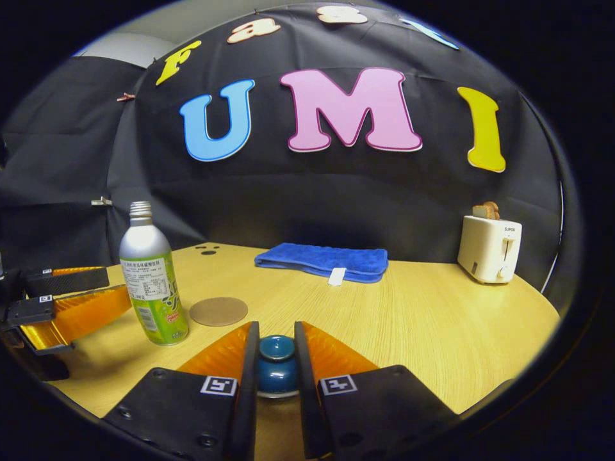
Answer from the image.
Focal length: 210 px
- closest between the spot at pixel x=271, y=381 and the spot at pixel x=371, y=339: the spot at pixel x=271, y=381
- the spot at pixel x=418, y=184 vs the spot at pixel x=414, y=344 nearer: the spot at pixel x=414, y=344
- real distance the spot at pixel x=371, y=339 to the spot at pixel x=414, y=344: 6 cm
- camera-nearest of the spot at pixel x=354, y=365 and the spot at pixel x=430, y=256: the spot at pixel x=354, y=365
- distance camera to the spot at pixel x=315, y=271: 51 cm
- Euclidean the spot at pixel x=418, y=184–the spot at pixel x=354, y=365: 54 cm
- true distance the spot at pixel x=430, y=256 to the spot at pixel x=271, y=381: 61 cm
